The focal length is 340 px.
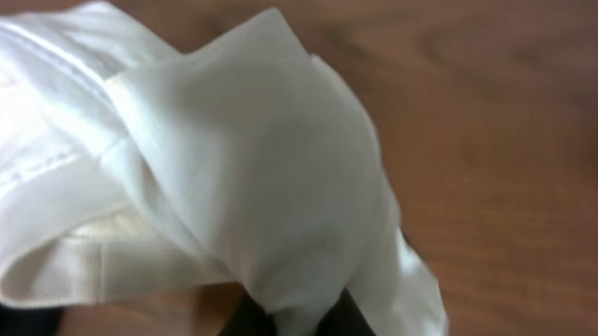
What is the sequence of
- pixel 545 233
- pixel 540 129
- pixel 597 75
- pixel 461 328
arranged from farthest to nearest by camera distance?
pixel 597 75 → pixel 540 129 → pixel 545 233 → pixel 461 328

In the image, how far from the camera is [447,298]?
0.865ft

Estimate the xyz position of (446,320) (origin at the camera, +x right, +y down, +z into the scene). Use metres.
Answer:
(0.112, 0.116, 0.259)

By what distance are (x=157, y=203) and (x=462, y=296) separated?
0.234m

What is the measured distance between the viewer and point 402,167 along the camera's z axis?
290 millimetres

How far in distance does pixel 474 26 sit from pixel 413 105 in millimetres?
120

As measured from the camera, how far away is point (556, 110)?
0.328m

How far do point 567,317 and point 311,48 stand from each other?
308 mm

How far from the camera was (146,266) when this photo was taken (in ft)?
0.690

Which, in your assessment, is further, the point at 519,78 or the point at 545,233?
the point at 519,78

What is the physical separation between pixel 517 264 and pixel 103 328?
12.48 inches

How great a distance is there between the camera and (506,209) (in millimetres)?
292

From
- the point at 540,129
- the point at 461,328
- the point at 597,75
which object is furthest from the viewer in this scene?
the point at 597,75

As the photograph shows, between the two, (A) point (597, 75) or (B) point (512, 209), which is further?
(A) point (597, 75)

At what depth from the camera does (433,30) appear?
33.5cm

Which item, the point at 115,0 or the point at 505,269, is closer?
the point at 505,269

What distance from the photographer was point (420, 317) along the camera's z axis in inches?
9.65

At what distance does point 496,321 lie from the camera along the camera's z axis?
0.866 feet

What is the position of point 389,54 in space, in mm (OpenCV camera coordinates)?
(86, -108, 321)

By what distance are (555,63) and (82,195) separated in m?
0.432

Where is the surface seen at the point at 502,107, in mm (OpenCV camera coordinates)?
(192, -57, 321)

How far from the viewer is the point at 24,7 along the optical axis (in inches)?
11.29

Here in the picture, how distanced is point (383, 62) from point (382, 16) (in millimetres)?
53
